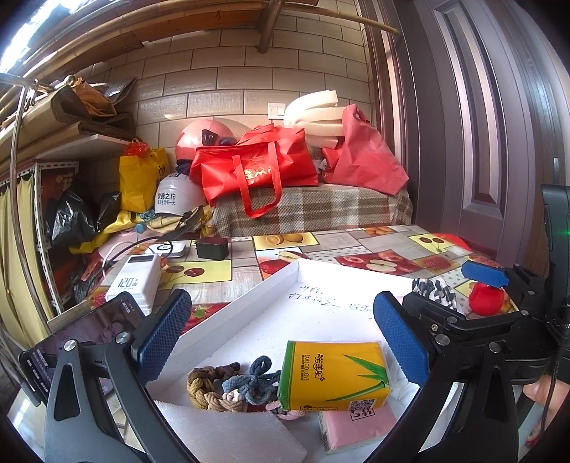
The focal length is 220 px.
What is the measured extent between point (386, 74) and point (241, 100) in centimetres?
71.1

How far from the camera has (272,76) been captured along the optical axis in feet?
2.889

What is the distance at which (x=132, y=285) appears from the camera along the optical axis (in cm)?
25.3

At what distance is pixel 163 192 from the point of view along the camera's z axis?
2.361ft

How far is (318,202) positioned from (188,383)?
65.6 cm

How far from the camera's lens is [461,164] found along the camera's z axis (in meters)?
0.645

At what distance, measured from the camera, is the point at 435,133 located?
2.278ft

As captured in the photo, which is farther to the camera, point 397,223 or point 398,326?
point 397,223

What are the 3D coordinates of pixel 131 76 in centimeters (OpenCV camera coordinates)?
(-78.6, -82.0, 72.0)

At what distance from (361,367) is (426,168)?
88.0cm

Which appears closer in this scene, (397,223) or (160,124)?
(397,223)

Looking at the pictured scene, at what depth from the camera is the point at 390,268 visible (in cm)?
39.5

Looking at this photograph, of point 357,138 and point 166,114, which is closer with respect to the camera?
point 357,138

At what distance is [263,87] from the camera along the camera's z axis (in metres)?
0.889

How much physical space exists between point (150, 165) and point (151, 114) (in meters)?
0.377

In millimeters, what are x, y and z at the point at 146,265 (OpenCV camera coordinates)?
(-228, 55, 317)

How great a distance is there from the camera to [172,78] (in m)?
0.786

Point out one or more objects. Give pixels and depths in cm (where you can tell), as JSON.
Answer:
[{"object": "black charger", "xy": [212, 248], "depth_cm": 45.1}, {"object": "white foam tray", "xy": [249, 303], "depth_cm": 25.3}, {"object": "pink pack", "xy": [360, 426]}, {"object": "yellow tissue pack", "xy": [333, 375], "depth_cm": 11.8}, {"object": "white power bank", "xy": [134, 281], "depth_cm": 26.4}]
